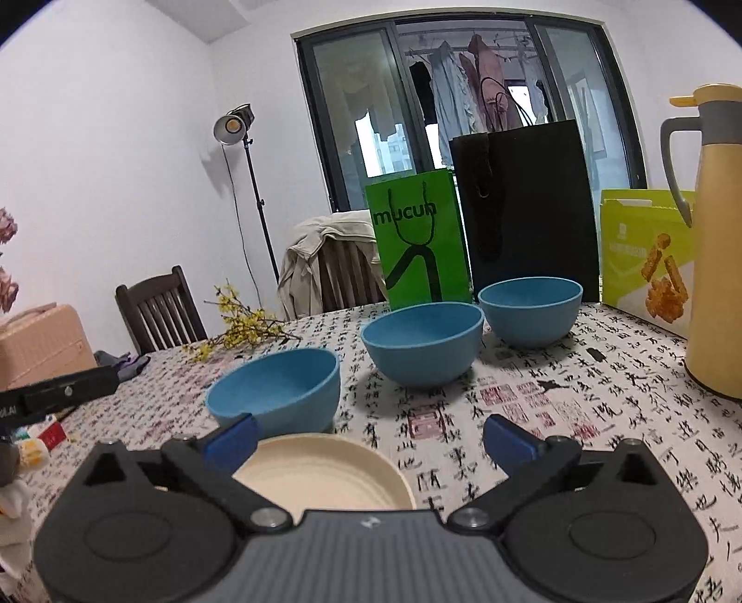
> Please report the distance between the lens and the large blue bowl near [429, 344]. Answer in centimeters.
~35.1 centimeters
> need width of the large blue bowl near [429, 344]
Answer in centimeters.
~12.7 centimeters
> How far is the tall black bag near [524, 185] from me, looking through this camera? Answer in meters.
~0.543 meters
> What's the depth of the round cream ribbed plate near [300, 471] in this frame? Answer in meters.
~0.277 meters
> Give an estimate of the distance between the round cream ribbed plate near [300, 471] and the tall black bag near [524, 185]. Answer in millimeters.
~582 millimeters
